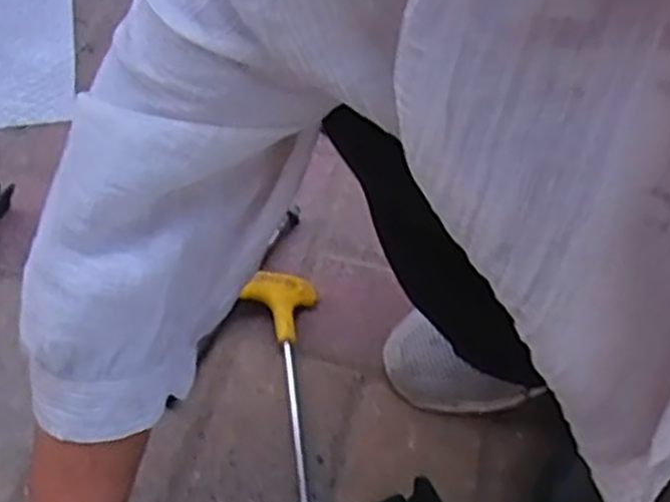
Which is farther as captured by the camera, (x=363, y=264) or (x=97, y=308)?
(x=363, y=264)

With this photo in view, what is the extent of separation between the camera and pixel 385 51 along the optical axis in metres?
0.23

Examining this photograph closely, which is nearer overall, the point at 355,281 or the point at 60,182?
the point at 60,182

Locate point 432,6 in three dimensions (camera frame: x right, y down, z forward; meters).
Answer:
(0.026, -0.064, 0.205)

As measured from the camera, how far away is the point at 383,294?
68.0 centimetres

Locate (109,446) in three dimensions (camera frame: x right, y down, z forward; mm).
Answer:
(-109, 94, 387)

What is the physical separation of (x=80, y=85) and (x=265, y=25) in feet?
1.92

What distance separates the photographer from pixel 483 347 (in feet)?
1.92

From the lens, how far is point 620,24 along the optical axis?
206 millimetres

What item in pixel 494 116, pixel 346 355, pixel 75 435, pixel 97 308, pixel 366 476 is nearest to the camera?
pixel 494 116

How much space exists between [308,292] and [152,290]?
30.0 centimetres

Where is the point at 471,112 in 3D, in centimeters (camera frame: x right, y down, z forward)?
(3.9, -4.0, 22.9)

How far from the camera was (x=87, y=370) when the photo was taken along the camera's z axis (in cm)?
36.8

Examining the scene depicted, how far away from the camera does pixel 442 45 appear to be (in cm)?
21.4

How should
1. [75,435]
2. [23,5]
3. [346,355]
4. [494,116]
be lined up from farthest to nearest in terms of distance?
1. [23,5]
2. [346,355]
3. [75,435]
4. [494,116]

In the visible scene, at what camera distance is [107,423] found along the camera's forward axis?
381 mm

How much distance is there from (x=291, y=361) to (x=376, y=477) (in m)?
0.11

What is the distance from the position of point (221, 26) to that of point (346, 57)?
0.180 feet

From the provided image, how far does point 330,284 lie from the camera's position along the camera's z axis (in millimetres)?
684

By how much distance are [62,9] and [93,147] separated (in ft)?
1.80

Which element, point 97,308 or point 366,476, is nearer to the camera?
point 97,308

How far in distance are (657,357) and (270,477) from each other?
0.33m

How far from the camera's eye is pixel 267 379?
607mm
